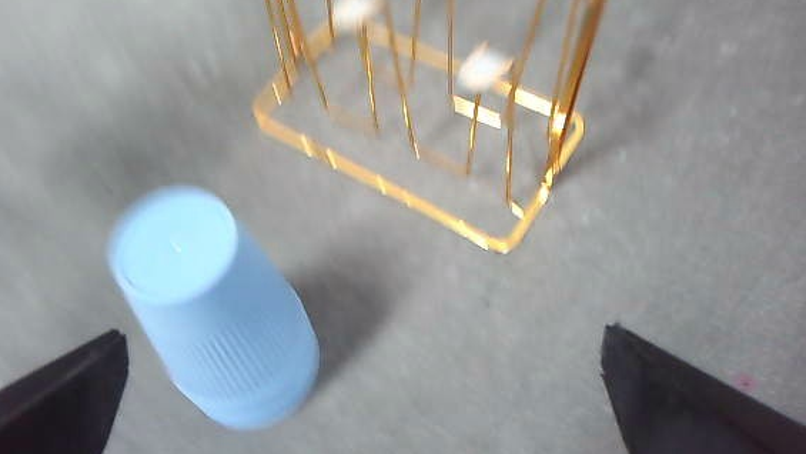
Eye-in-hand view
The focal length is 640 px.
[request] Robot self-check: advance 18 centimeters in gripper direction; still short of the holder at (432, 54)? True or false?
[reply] true
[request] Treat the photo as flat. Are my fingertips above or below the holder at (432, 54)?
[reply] below
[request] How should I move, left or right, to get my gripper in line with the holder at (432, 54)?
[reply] right
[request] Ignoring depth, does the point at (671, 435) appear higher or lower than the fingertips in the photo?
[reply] lower
